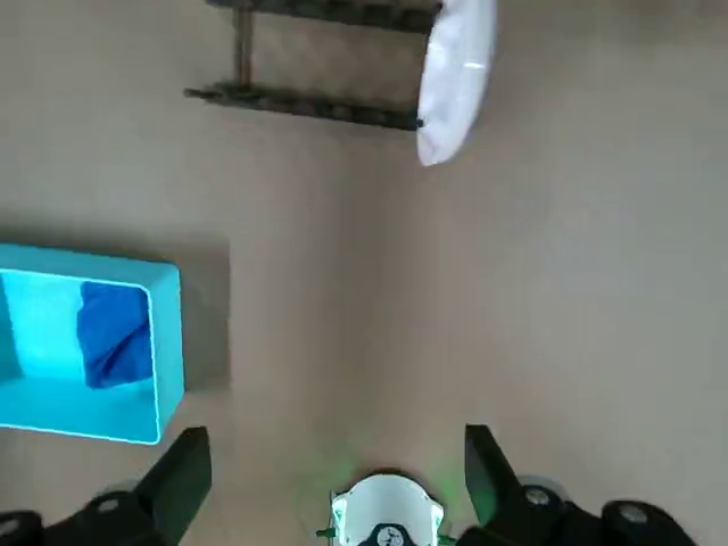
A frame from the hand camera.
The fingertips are 45 centimetres off the work surface.
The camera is 57 centimetres above the work surface.
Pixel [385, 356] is 0 centimetres above the work surface.
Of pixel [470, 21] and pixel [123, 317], pixel [123, 317] is lower.
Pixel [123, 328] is 6 centimetres above the work surface.
